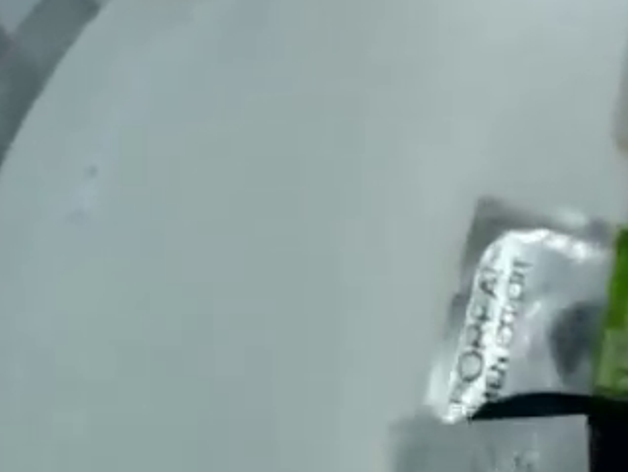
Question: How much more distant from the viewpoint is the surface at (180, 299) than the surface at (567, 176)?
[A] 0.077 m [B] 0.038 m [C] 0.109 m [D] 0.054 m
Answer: [A] 0.077 m

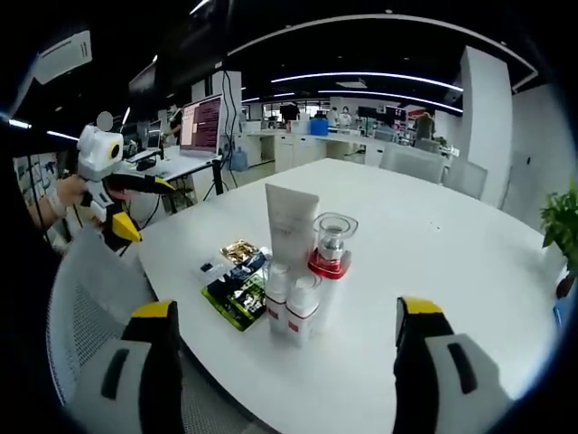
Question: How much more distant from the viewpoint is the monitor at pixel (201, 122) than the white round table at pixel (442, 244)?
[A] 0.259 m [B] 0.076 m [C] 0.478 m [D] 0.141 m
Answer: [A] 0.259 m

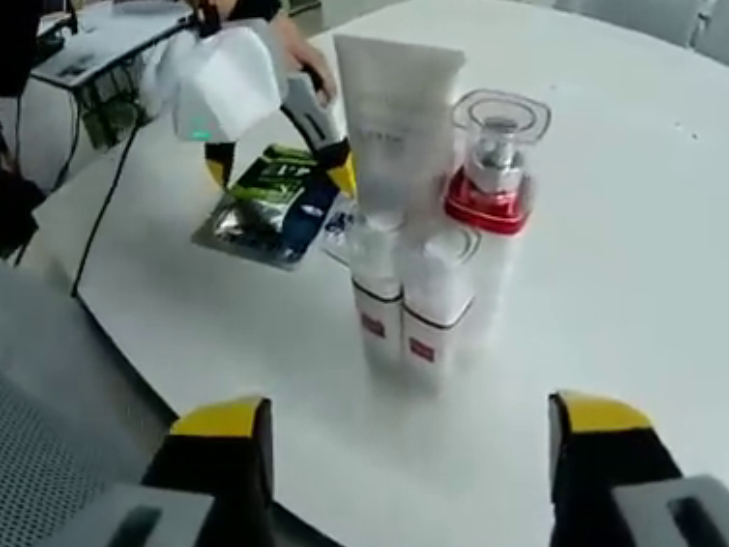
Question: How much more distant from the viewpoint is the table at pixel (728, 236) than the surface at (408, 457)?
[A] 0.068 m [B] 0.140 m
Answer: [A] 0.068 m

